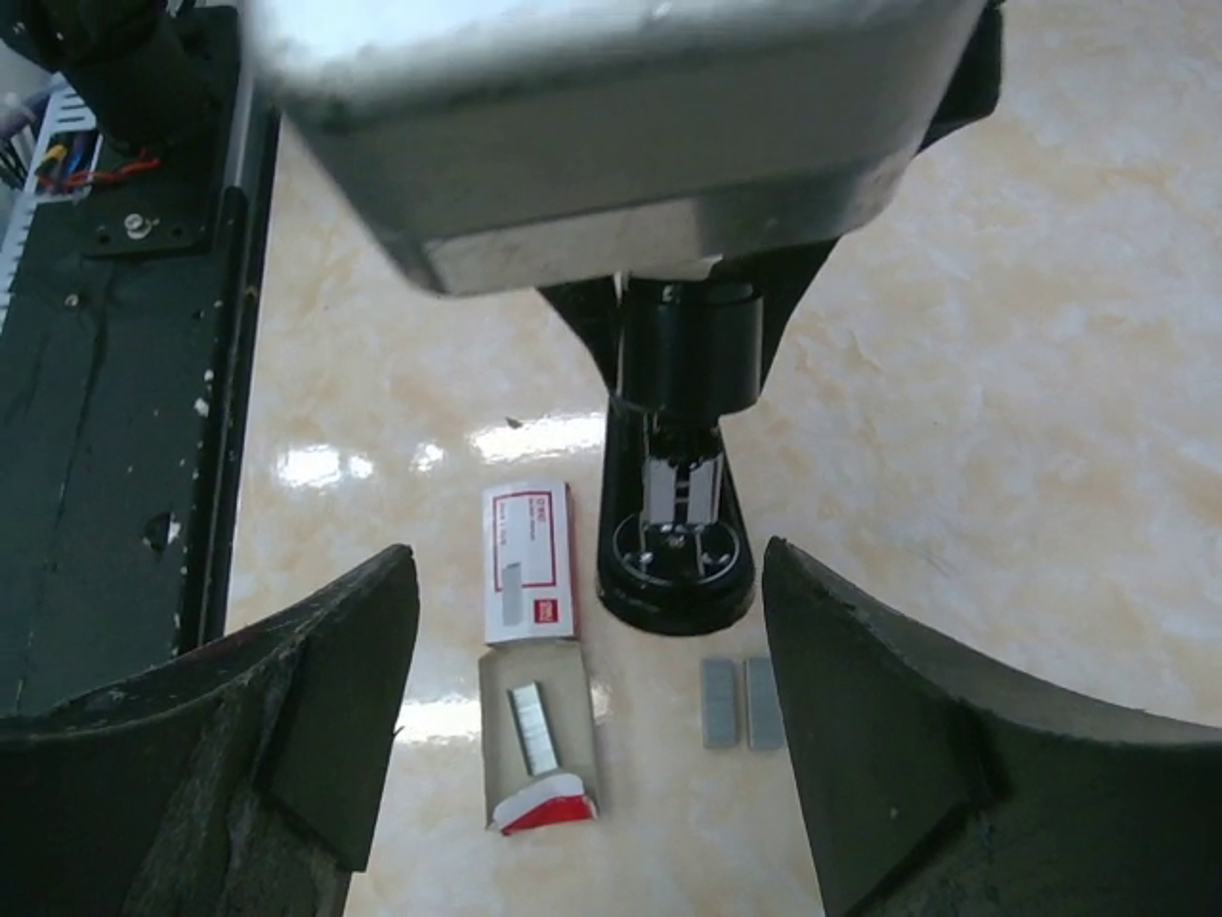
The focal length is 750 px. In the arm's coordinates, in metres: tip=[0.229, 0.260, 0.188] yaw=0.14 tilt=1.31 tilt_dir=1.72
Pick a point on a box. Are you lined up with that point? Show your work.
Box: at (527, 530)
Spot straight below the gripper: (594, 594)
Error right in the image ≈ -0.033 m
Error up in the image ≈ 0.067 m
Image right, in the arm's axes = (cos(yaw), sin(yaw)) = (cos(0.14), sin(0.14)) = (0.990, 0.140)
Image up, in the arm's axes = (-sin(yaw), cos(yaw)) = (-0.140, 0.990)
Move = error right * image right + error up * image up = -0.033 * (0.990, 0.140) + 0.067 * (-0.140, 0.990) = (-0.042, 0.062) m
Target = tip + move = (0.229, 0.260) + (-0.042, 0.062) = (0.187, 0.322) m
Length of the move = sqrt((-0.042)^2 + 0.062^2) = 0.075 m
Lined up (within 0.02 m)? 0.075 >= 0.02, so no
